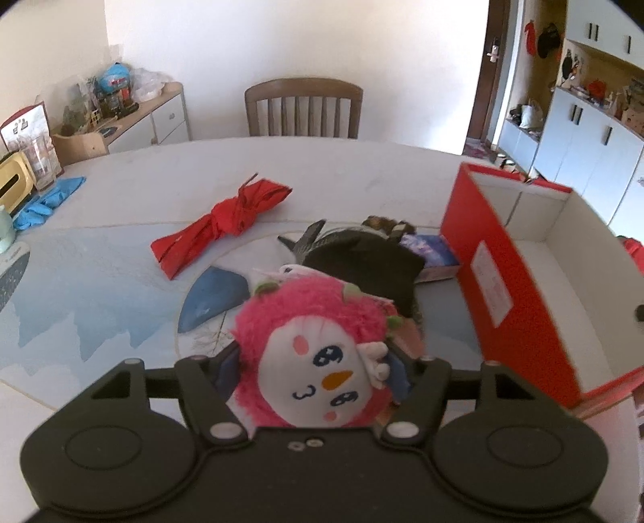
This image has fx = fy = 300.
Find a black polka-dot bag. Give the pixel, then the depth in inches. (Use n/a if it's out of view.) n/a
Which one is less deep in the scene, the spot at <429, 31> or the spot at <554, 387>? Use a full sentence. In this photo, of the spot at <429, 31> and the spot at <554, 387>, the one closer to the camera is the spot at <554, 387>.
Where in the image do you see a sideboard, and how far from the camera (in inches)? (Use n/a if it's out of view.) <132, 117>, 29 inches
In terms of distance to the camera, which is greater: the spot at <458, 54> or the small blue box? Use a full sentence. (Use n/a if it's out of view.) Of the pair the spot at <458, 54> and the small blue box, the one farther out is the spot at <458, 54>.
